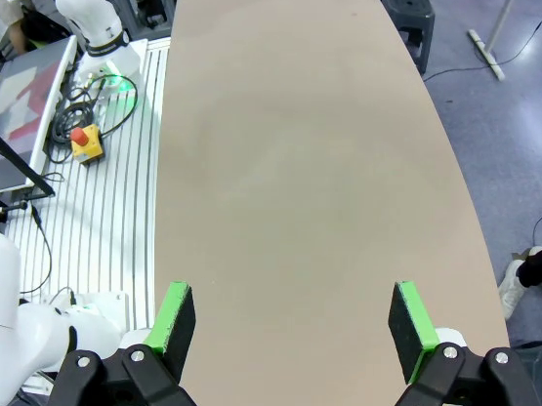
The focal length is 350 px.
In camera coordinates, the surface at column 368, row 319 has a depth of 21.0 inches.
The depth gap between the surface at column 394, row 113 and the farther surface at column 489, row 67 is 48.9 inches.
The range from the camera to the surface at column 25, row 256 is 30.0 inches.
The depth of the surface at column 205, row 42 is 32.8 inches.
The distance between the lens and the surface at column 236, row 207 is 24.9 inches.
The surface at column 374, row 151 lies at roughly 26.2 inches from the camera.
